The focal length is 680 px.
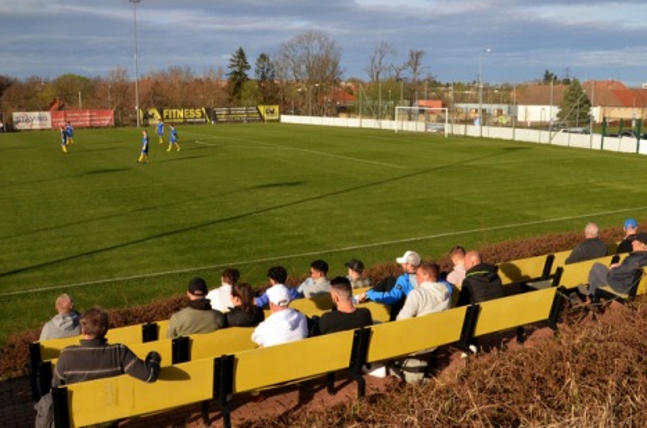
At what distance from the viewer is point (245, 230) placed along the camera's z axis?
18.1 meters

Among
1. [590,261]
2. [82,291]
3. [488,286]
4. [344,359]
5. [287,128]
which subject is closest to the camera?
[344,359]

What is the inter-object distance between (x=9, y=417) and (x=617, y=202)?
20.9m

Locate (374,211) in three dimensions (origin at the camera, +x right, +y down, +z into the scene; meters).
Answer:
(1.59, -0.08, 20.94)

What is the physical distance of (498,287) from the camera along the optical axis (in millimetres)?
7944

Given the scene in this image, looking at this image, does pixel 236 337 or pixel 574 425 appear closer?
pixel 574 425

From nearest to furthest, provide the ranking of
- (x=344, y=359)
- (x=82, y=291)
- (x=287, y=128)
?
(x=344, y=359)
(x=82, y=291)
(x=287, y=128)

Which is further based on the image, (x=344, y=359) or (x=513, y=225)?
(x=513, y=225)

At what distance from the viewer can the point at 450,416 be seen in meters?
5.10

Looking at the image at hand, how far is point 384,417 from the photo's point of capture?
5265 millimetres

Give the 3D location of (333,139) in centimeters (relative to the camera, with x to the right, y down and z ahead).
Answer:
(74, -569, 5163)

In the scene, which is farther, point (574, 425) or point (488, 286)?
point (488, 286)

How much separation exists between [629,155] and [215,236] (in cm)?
3047

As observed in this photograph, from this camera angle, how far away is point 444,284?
746 centimetres

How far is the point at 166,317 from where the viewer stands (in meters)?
9.45

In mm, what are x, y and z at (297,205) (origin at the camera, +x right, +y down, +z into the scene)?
(-845, -266, 21849)

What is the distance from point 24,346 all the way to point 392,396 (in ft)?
15.7

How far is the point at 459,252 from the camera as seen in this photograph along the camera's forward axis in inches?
341

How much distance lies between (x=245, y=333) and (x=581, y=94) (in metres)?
61.5

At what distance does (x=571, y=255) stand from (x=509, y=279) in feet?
3.86

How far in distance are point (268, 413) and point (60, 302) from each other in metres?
2.77

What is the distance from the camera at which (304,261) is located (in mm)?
14907

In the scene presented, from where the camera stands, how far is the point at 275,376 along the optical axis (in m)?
6.17
